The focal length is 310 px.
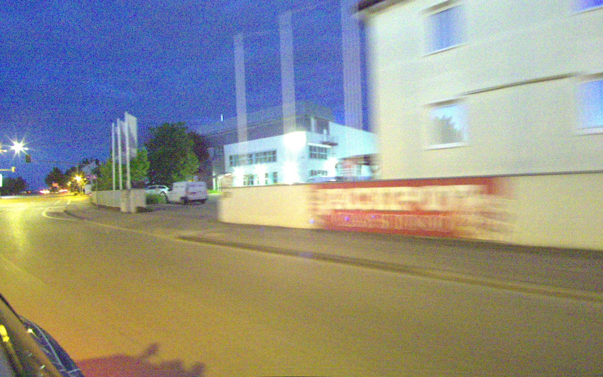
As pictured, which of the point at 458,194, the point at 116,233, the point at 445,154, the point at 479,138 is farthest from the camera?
the point at 116,233

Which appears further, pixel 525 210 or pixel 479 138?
pixel 479 138

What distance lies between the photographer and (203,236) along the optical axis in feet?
34.6

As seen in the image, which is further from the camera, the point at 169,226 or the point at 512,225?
the point at 169,226

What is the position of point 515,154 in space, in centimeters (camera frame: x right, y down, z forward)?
(602, -89, 863)

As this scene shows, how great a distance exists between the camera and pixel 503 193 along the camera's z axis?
6809 mm

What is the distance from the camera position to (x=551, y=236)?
634 centimetres

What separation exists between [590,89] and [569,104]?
0.62 meters

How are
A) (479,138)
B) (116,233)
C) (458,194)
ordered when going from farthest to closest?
(116,233) > (479,138) > (458,194)

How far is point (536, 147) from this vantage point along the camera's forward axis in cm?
834

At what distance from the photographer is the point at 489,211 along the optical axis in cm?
699

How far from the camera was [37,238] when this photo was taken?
12.1 meters

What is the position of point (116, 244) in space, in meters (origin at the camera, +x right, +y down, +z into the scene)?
(-5.84, 1.79, 10.16)

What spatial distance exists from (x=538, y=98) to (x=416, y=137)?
3268 millimetres

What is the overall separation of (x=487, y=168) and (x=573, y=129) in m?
2.06

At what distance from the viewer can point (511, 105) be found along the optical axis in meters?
8.67

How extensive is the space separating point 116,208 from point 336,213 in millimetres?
19934

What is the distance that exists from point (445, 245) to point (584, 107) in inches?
192

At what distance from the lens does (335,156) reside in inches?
2035

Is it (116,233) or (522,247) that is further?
(116,233)

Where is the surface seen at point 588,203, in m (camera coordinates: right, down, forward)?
(5.58, 0.29, 6.01)

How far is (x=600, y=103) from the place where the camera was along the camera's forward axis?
7.86 meters

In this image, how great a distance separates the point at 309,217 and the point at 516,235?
215 inches
